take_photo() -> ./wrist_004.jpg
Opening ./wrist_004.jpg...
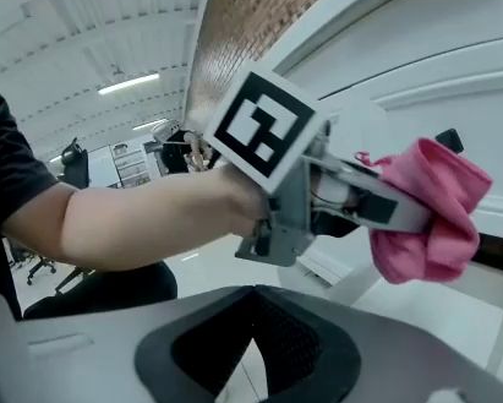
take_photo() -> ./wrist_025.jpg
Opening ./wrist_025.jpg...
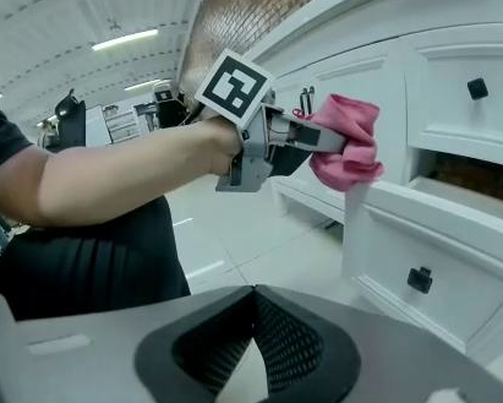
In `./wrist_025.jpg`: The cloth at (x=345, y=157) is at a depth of twenty centimetres.
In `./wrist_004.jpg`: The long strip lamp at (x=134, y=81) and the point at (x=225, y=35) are three hundred twenty-six centimetres apart.
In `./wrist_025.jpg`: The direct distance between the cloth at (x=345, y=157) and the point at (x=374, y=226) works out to eleven centimetres.
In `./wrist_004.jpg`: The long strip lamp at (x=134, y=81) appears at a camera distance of three hundred thirty-nine centimetres.
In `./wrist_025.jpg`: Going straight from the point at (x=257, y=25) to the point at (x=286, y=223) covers one hundred sixty-seven centimetres.
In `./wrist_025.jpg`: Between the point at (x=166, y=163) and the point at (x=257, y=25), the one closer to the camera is the point at (x=166, y=163).
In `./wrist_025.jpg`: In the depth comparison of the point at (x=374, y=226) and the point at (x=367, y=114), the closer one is the point at (x=367, y=114).
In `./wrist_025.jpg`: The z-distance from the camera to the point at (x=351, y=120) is nineteen centimetres.
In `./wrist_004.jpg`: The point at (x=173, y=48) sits two hundred eighty-four centimetres from the camera.
